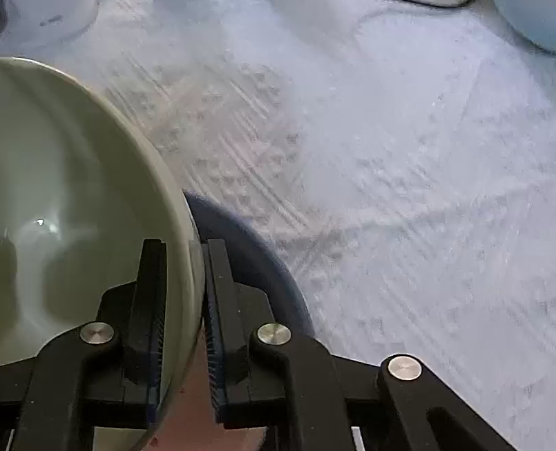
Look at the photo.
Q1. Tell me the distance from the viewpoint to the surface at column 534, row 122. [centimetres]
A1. 23.8 cm

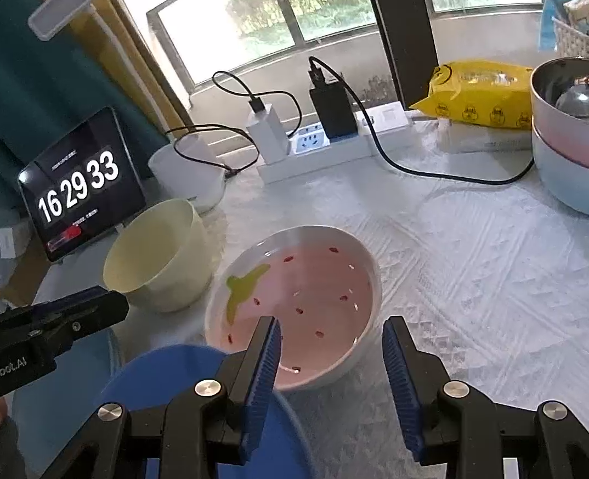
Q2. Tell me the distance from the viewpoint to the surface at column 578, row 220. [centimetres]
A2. 20.1 cm

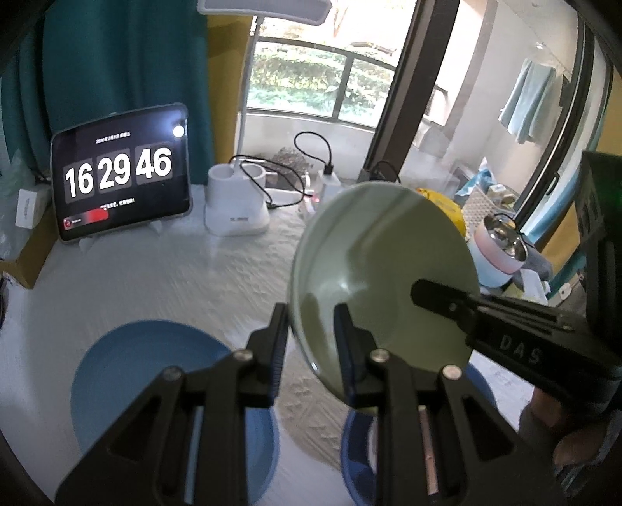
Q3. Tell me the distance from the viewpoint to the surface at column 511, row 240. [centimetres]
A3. 33.3 cm

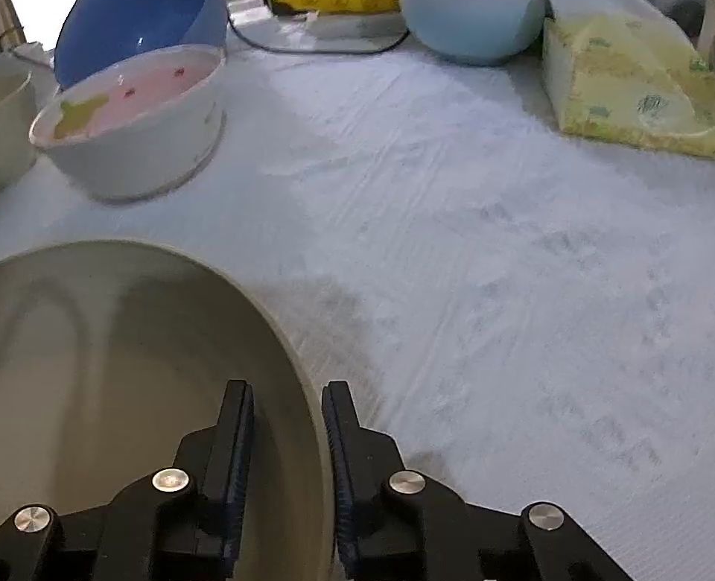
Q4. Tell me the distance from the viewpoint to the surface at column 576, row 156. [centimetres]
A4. 22.3 cm

